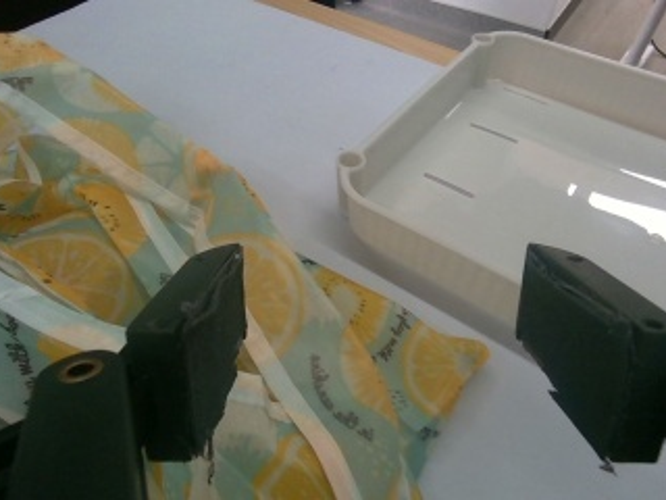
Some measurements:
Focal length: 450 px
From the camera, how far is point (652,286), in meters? approx. 0.234 meters
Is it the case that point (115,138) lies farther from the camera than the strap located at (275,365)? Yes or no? yes
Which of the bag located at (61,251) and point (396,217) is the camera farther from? point (396,217)
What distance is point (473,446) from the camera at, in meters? approx. 0.191 meters
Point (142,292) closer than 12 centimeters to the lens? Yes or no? no
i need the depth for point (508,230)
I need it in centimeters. approx. 26.2 centimeters
